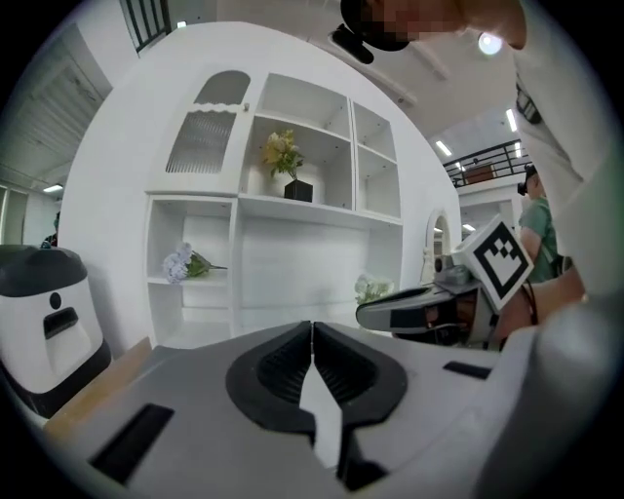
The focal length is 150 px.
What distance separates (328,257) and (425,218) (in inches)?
41.60

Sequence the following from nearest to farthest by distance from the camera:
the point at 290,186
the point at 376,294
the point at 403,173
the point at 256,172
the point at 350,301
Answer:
the point at 376,294, the point at 290,186, the point at 256,172, the point at 350,301, the point at 403,173

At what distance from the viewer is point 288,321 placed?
0.669 meters

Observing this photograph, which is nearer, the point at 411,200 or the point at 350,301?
the point at 350,301

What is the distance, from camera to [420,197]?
42.82 inches

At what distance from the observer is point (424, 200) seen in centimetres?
111.6

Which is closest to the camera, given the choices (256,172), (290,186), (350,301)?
(290,186)

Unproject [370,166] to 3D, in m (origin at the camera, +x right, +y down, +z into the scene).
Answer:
(0.313, -0.439, 0.684)

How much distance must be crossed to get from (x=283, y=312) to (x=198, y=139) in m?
0.758

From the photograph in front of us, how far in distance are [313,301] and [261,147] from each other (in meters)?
0.790

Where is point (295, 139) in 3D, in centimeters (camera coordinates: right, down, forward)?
(-6.1, -45.2, 52.3)

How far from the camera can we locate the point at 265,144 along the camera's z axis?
1.787 feet

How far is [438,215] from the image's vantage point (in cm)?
115.7

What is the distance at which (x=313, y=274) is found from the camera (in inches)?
29.11

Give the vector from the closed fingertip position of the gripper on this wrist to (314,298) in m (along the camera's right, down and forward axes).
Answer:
(0.012, 0.206, 0.631)

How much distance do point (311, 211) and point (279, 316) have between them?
19.76 inches

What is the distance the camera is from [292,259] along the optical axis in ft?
2.302

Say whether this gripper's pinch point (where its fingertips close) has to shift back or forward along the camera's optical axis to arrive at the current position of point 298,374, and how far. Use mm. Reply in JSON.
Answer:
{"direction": "back", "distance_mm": 31}

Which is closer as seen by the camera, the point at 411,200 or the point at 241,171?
the point at 241,171

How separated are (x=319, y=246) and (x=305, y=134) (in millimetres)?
511

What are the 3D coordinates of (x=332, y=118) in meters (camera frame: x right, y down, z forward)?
(0.126, -0.740, 0.663)

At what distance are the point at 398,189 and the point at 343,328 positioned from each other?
2.494ft

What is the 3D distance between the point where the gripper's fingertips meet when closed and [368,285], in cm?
42.5

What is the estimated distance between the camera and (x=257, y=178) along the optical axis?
0.626 meters

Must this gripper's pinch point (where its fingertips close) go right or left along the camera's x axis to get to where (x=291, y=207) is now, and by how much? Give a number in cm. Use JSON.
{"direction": "left", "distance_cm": 7.3}

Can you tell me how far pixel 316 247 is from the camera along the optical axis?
29.36 inches
